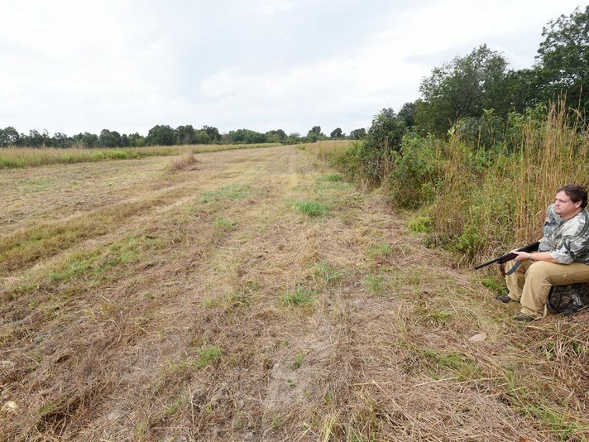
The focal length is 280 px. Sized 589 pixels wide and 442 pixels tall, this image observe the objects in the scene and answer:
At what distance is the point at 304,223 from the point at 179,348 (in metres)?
3.22

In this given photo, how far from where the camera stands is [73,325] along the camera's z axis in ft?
8.52

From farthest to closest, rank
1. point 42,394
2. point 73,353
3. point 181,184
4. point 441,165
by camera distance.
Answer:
point 181,184, point 441,165, point 73,353, point 42,394

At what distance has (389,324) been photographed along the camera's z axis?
8.17ft

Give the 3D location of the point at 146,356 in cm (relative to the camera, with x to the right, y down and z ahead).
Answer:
(-119, 109, 226)

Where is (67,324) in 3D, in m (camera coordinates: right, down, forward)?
(-2.12, 0.96, 2.63)

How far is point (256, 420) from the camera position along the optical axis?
173cm

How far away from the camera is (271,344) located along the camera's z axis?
91.4 inches

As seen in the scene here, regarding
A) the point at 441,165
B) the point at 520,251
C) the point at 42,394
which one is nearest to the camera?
the point at 42,394

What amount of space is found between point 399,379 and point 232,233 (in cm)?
361

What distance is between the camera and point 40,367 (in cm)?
213

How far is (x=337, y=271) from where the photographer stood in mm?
3453

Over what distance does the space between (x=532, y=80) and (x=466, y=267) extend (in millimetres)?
22681

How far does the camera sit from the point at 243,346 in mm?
2304

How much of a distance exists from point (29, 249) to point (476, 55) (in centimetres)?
3607

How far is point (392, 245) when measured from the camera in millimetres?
4048

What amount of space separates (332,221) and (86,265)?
12.4 ft

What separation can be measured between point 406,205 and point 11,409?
6.06 meters

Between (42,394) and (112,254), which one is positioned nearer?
(42,394)

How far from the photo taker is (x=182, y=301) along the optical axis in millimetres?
2967

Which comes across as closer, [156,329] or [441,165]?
[156,329]

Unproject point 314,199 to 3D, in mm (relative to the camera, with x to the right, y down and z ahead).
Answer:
(498, -535, 6735)

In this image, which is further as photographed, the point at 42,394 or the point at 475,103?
the point at 475,103
